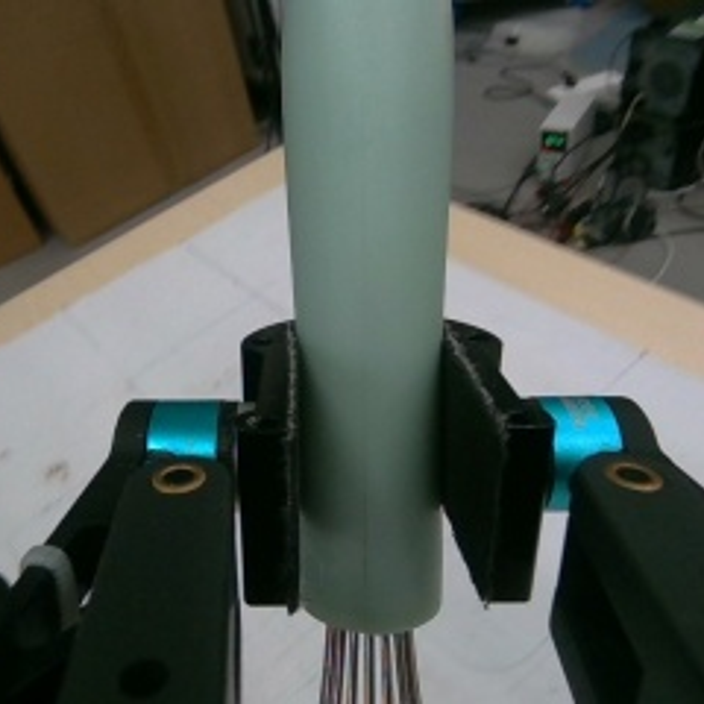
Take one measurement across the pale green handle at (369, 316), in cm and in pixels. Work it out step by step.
Actual size ~ 2.1 cm
Edges: (297, 316), (441, 316)
Apparent size = 441 - 297 = 144 px
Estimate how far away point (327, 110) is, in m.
0.084
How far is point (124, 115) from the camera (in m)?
1.879
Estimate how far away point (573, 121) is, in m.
1.663
